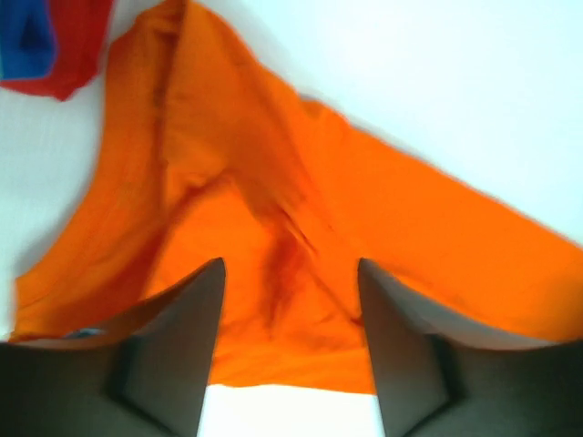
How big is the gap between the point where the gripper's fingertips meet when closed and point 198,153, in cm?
8.8

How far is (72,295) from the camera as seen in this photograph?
0.687 ft

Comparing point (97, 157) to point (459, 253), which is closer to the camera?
point (97, 157)

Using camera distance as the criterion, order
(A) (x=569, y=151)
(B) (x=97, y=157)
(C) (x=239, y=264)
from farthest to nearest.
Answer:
(A) (x=569, y=151) → (C) (x=239, y=264) → (B) (x=97, y=157)

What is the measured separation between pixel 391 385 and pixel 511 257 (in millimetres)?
304

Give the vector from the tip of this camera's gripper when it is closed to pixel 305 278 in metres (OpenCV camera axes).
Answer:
(0.013, 0.020, 0.112)

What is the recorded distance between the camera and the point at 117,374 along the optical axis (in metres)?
0.06

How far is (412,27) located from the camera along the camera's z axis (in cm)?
21.4

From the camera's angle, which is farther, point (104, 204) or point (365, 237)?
point (365, 237)

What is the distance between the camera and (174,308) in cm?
9.1

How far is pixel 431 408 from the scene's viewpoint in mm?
68

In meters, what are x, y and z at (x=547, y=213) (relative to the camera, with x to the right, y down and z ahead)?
(0.246, -0.014, 0.330)

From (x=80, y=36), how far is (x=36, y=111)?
0.05 m

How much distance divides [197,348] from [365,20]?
0.652 ft

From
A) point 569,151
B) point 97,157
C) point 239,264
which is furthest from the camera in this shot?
point 569,151

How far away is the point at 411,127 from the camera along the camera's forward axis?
0.797ft

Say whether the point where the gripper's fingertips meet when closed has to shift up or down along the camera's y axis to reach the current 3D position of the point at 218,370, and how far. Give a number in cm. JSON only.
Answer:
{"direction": "down", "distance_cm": 8.9}

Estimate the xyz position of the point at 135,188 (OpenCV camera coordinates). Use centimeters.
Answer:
(-8.7, -2.2, 19.8)

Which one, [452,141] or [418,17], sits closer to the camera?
[418,17]

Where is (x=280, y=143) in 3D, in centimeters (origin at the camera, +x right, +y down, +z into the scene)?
(-0.6, -5.0, 21.1)

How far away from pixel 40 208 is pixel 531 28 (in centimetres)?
33.0

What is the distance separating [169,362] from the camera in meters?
0.08

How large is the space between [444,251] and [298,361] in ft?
0.51

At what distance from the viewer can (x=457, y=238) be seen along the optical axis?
0.990ft

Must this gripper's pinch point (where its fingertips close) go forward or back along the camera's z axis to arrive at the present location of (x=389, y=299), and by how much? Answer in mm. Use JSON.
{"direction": "back", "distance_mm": 52}

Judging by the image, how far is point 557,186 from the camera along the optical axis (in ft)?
1.04

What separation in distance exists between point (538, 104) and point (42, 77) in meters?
0.32
